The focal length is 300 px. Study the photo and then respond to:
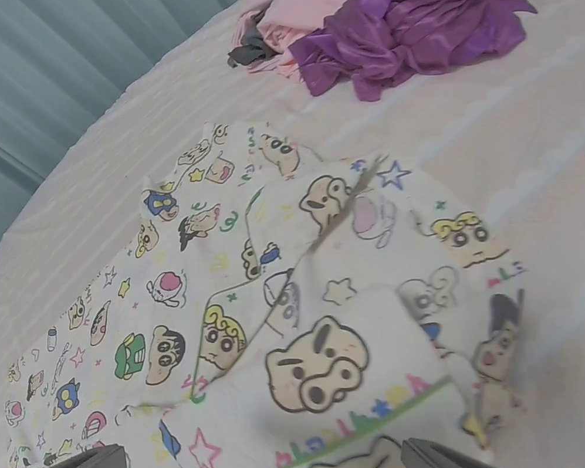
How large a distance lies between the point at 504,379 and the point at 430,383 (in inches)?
1.94

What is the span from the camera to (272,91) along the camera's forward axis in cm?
41.5

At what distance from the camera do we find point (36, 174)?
4.048 ft

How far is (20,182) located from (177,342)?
5.432 ft

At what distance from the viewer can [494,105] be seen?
0.233 m

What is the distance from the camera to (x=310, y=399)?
0.126m

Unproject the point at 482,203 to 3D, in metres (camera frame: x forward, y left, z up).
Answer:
(0.190, -0.126, 0.024)

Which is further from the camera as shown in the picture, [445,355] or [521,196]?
[521,196]

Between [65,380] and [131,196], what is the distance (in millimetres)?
290

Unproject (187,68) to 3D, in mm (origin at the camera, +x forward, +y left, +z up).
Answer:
(728, 257, 438)

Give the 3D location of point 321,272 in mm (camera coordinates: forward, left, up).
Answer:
(216, -21, -27)

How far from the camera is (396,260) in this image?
0.196 meters

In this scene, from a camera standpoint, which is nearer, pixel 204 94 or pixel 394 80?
pixel 394 80

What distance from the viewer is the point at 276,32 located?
40.8 cm

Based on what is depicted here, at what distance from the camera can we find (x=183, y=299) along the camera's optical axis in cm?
25.6

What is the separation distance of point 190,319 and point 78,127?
4.928 feet

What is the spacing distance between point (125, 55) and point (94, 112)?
0.307m

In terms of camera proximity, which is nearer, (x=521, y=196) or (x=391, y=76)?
(x=521, y=196)

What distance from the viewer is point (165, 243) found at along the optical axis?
31.8 cm

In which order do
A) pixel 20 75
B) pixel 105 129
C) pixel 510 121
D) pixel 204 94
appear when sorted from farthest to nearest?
pixel 20 75 → pixel 105 129 → pixel 204 94 → pixel 510 121

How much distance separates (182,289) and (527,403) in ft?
0.884

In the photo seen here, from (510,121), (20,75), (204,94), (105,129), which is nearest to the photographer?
(510,121)

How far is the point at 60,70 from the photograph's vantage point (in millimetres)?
1073
